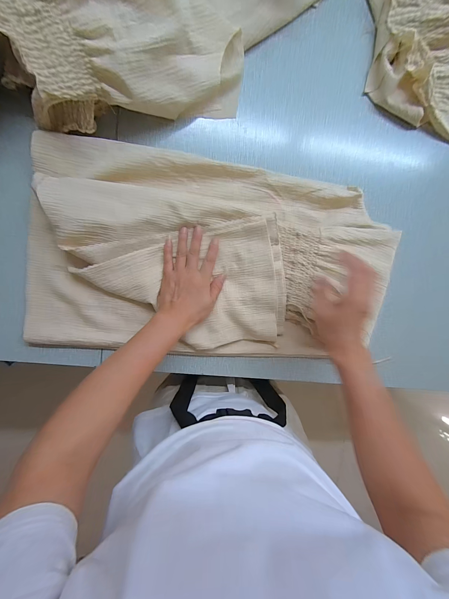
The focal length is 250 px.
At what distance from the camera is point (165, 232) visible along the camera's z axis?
442mm

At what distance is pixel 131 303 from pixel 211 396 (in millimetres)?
241

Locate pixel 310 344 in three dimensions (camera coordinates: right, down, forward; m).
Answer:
(0.168, 0.088, 0.487)

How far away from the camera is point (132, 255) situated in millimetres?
431

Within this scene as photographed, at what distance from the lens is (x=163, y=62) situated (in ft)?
1.216

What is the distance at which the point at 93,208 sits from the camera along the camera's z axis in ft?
1.308

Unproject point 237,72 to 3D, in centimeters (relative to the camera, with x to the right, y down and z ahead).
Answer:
(2.2, -39.7, 43.7)

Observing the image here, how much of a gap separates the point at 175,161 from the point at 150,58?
0.431ft

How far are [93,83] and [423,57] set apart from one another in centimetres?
55.7

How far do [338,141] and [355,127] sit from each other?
0.134 ft

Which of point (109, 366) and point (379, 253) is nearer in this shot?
point (109, 366)

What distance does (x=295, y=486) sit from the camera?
0.809 ft

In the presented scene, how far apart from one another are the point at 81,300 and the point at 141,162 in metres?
0.264

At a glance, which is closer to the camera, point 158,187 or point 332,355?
point 332,355

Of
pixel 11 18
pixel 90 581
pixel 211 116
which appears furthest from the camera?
pixel 211 116

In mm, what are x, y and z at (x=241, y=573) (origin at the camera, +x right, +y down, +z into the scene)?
(12, 190, 174)

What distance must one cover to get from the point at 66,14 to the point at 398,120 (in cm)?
57.1

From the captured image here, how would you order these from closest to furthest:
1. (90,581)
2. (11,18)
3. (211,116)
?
(90,581)
(11,18)
(211,116)

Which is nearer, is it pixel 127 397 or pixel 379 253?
pixel 127 397

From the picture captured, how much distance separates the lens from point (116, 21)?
34.3cm

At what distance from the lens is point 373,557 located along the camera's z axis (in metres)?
0.190

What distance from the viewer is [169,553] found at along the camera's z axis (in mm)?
177

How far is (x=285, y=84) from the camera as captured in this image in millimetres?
463
